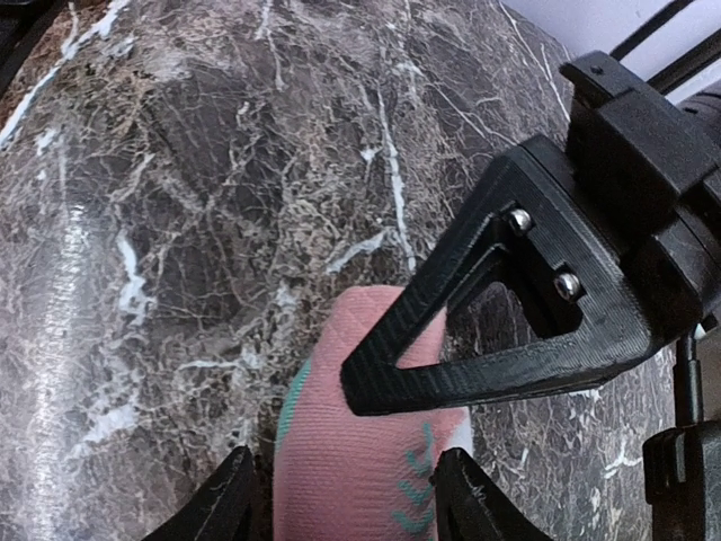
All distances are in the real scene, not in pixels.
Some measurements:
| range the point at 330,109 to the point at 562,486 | 23.1 centimeters |
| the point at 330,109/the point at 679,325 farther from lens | The point at 330,109 |
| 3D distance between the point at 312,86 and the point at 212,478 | 17.2 centimeters |
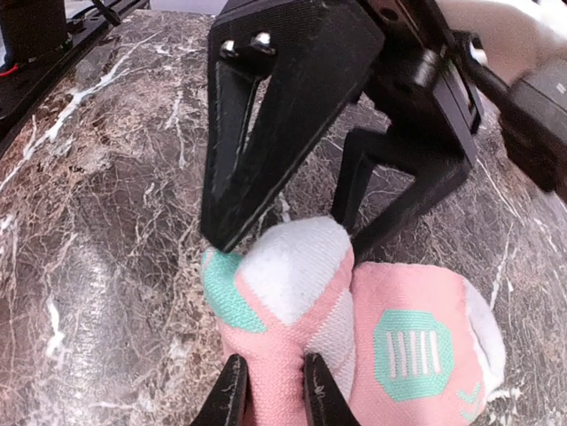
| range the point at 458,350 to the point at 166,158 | 19.3 centimeters |
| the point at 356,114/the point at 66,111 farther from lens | The point at 356,114 |
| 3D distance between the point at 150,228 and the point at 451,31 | 15.2 centimeters |
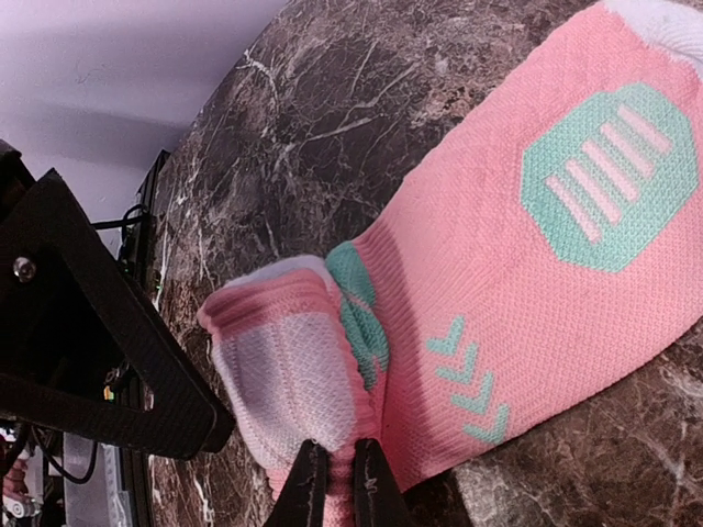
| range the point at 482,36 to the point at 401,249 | 9.7 centimeters |
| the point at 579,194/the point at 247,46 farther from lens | The point at 247,46 |
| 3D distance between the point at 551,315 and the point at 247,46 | 43.3 centimeters |
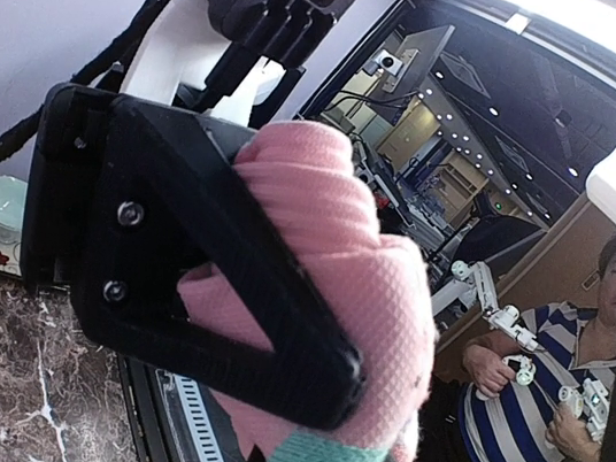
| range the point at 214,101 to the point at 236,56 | 1.9 centimeters |
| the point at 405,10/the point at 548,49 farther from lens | The point at 405,10 |
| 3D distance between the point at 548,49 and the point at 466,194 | 246.5 centimeters |
